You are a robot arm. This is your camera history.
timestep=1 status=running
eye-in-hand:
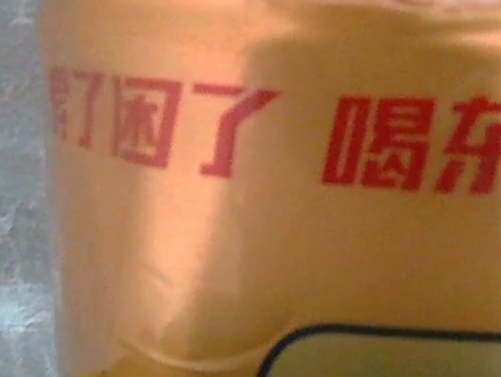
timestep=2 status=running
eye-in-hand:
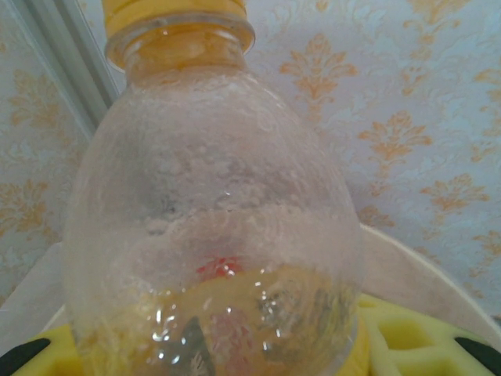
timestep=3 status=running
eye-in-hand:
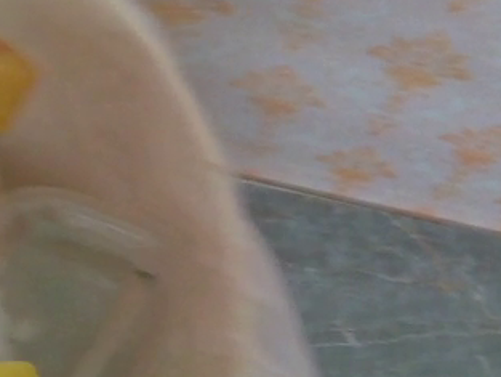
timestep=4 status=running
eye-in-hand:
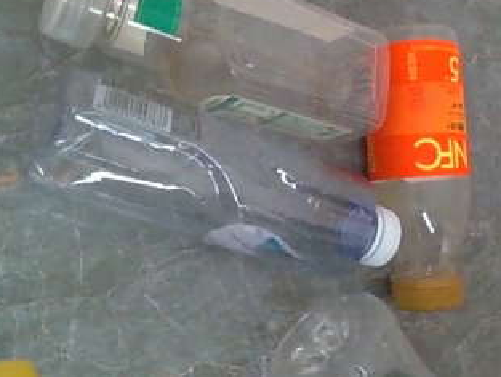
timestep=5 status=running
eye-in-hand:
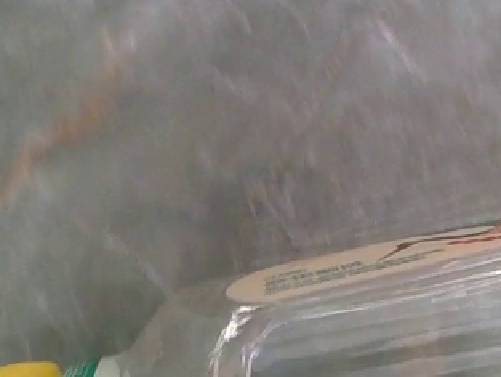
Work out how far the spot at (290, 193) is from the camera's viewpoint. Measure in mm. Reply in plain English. Approximately 149 millimetres.
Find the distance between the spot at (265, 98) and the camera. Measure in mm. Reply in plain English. Around 150 millimetres.
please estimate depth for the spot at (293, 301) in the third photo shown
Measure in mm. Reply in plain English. About 445 millimetres from the camera.
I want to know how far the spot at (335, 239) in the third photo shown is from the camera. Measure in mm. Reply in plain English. 469 millimetres from the camera.
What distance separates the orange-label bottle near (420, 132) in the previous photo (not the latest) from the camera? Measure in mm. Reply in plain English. Somewhere near 329 millimetres.
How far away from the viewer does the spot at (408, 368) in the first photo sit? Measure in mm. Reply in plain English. That's 54 millimetres.
